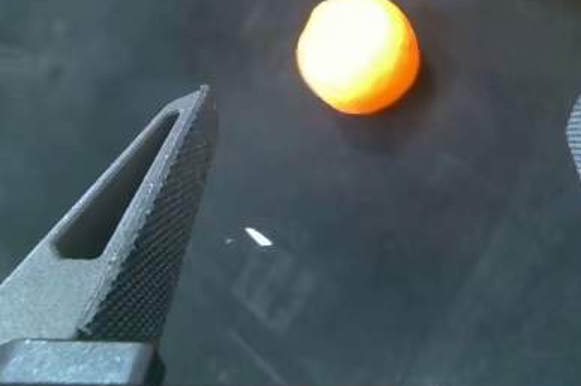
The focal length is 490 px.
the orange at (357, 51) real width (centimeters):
7.6
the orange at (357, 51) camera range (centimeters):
28.5
